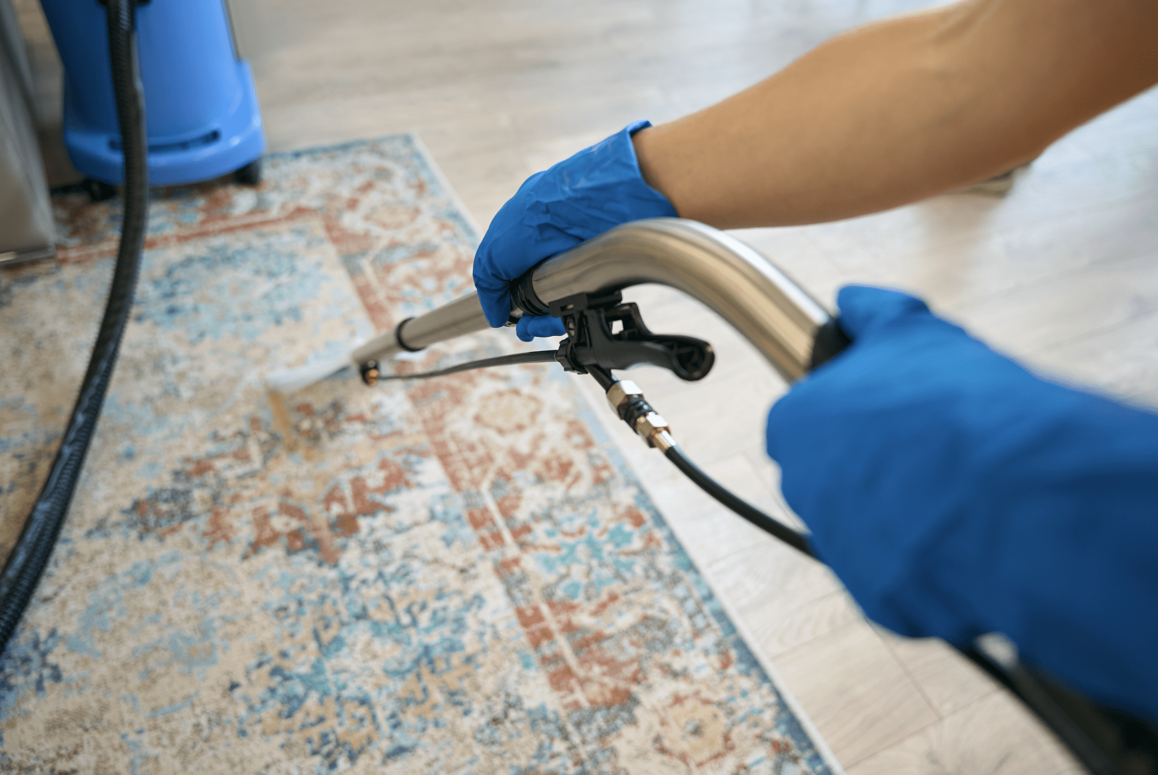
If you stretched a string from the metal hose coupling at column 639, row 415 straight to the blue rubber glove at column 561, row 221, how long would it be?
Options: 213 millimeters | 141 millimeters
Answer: 141 millimeters
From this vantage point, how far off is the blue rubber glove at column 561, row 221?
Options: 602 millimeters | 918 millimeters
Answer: 602 millimeters
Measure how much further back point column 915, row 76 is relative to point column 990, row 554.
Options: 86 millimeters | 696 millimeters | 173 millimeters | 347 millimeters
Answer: 173 millimeters
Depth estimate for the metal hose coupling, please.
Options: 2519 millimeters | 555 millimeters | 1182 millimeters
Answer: 555 millimeters
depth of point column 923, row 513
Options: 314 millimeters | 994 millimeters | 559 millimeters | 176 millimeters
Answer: 314 millimeters
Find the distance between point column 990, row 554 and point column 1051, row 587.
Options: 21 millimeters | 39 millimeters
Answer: 21 millimeters
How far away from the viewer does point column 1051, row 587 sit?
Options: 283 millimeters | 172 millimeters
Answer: 283 millimeters
